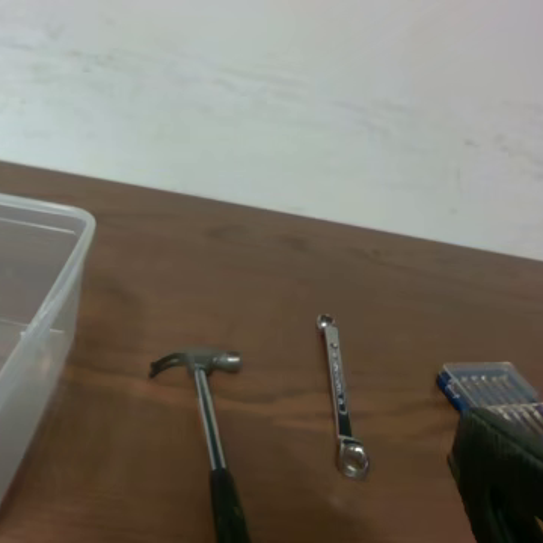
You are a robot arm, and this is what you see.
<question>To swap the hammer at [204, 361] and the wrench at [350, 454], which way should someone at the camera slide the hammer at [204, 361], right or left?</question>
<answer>right</answer>
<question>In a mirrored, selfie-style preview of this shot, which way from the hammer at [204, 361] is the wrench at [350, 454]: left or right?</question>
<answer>left</answer>
